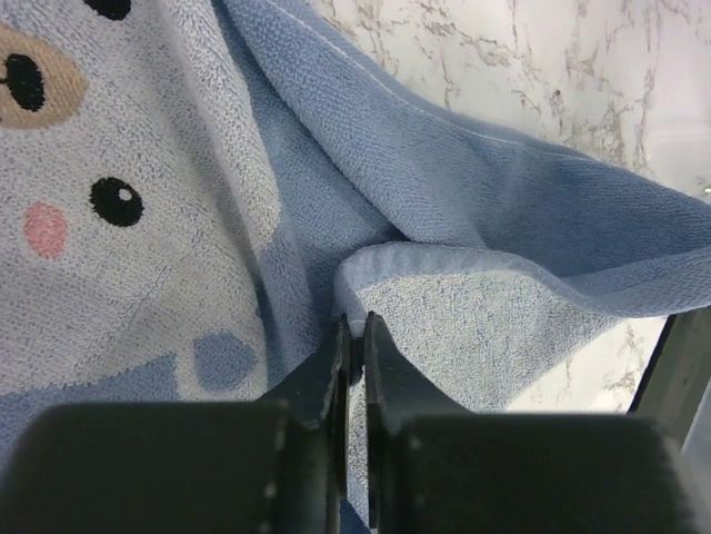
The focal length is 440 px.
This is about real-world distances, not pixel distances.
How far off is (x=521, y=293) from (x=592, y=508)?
0.557ft

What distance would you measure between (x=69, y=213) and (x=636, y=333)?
35.5 cm

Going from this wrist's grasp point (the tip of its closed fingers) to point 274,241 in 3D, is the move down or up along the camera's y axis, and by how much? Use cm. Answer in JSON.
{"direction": "up", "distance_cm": 2.7}

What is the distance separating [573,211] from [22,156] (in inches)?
8.12

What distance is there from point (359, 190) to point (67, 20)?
0.314ft

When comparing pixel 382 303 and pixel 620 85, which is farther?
pixel 620 85

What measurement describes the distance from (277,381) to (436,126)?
0.12 m

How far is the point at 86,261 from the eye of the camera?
11.5 centimetres

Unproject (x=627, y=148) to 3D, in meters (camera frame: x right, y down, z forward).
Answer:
(0.166, -0.075, 0.270)

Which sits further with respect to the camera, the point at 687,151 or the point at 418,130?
the point at 687,151

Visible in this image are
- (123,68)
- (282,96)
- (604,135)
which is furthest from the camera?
(604,135)

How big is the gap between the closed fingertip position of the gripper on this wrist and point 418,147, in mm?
75

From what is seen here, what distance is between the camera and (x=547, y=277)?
0.606 ft

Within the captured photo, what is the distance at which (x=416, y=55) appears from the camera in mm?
171

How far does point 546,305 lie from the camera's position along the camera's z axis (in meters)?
0.20

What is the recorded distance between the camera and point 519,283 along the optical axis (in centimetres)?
18.9

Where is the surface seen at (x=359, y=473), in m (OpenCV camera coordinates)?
(-0.001, 0.077, 0.162)

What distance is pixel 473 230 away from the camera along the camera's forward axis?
0.614 feet

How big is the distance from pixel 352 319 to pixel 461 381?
0.09m

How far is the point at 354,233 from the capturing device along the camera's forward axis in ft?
0.53

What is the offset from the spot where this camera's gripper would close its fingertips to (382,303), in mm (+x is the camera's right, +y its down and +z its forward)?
(10, -5, 21)

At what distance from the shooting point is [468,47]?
18.5cm

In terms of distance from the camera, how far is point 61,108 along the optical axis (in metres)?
0.11

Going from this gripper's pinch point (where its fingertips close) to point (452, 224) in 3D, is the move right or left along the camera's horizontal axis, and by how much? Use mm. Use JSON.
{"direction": "right", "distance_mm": 38}

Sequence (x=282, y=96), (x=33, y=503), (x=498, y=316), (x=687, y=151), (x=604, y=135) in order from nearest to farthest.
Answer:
(x=33, y=503)
(x=282, y=96)
(x=498, y=316)
(x=604, y=135)
(x=687, y=151)

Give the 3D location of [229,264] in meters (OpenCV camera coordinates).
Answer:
(-0.042, -0.001, 0.138)

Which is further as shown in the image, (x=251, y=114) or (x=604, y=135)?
(x=604, y=135)
